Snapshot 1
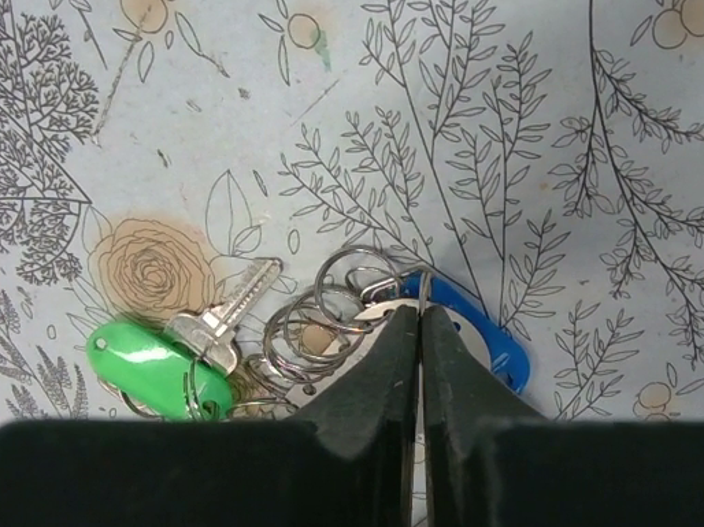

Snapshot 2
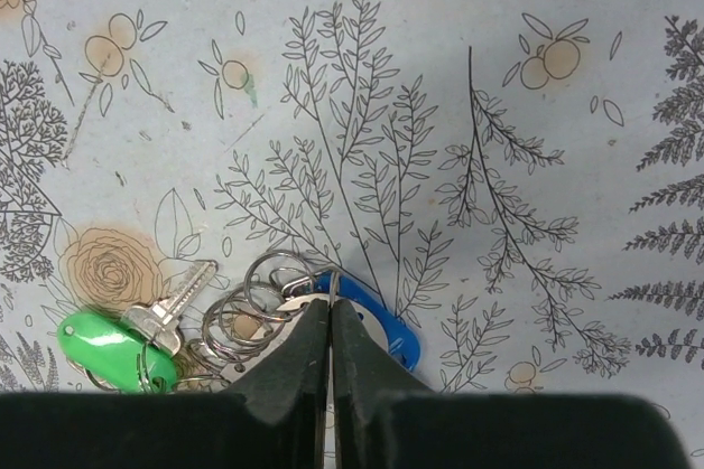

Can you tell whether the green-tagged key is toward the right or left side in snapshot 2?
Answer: left
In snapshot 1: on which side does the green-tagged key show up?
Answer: left
